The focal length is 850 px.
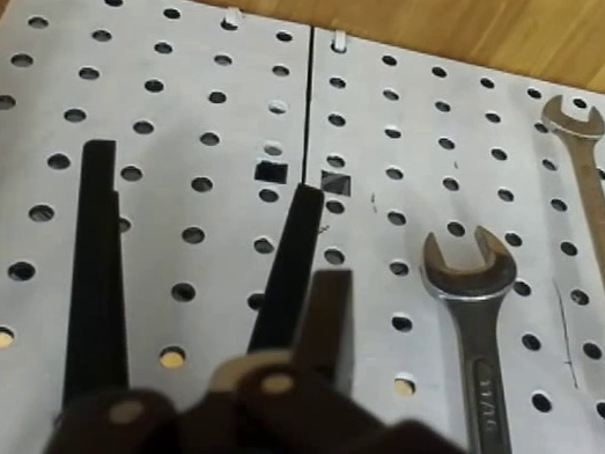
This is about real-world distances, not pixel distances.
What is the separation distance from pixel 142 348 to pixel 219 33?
0.173 meters

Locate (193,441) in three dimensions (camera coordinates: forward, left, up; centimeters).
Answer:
(11.4, 1.4, -2.8)

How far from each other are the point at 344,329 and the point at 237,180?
0.698 ft

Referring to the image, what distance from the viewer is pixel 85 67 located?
36.4cm

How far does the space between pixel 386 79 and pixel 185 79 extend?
95 mm

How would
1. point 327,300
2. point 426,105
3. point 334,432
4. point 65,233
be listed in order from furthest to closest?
point 426,105 → point 65,233 → point 327,300 → point 334,432

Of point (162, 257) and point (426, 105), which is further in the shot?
point (426, 105)

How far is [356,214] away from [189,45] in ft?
0.376

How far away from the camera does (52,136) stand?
33.5cm

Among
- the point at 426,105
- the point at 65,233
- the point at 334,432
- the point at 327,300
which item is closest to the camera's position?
the point at 334,432

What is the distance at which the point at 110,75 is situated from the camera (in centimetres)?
36.4

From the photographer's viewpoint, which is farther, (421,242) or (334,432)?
(421,242)

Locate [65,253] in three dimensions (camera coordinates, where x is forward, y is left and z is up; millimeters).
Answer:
(301, 78, -9)

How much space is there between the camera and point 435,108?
399 mm

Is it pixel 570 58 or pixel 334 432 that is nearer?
pixel 334 432

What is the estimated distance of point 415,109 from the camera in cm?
39.3

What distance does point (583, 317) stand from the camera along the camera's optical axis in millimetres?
328

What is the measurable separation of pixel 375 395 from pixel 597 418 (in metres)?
0.083

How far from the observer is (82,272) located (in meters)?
0.276

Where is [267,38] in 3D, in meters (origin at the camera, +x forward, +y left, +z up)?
(0.404, 0.016, 0.089)

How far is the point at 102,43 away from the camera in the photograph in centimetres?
37.6

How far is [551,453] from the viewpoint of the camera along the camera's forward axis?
11.14 inches

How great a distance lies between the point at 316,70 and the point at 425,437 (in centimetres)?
31.6
